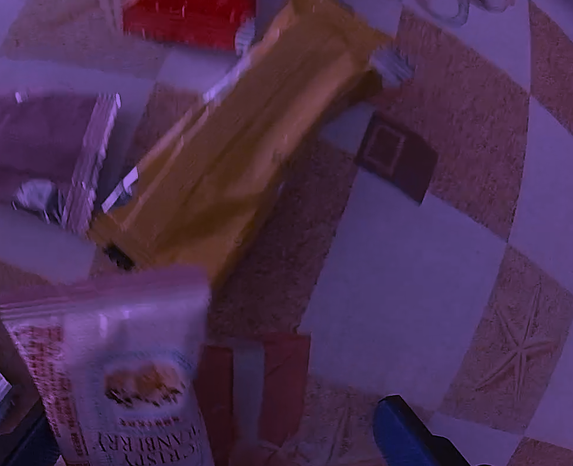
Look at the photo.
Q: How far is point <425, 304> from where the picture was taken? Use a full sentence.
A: The range from the camera to point <425, 304> is 4.7 in.
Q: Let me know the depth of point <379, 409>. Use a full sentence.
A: The camera sees point <379, 409> at a depth of 4.2 in.
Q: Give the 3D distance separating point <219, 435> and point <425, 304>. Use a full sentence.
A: Point <425, 304> lies at a distance from point <219, 435> of about 3.3 in.
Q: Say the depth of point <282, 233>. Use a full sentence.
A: Looking through the camera, point <282, 233> is about 4.3 in away.
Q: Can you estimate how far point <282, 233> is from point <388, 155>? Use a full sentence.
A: Point <388, 155> and point <282, 233> are 1.8 in apart.
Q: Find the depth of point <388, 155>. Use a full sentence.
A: Along the camera's viewing axis, point <388, 155> is 4.6 in out.
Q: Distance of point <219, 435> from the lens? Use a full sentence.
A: The distance from the camera to point <219, 435> is 4.2 in.
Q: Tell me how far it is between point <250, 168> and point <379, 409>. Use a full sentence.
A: Point <379, 409> lies at a distance from point <250, 168> of about 3.3 in.
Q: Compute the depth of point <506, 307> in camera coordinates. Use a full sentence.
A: The estimated depth of point <506, 307> from the camera is 4.9 in.
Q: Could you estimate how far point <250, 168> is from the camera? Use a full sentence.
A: Measured from the camera, point <250, 168> is 3.7 in away.
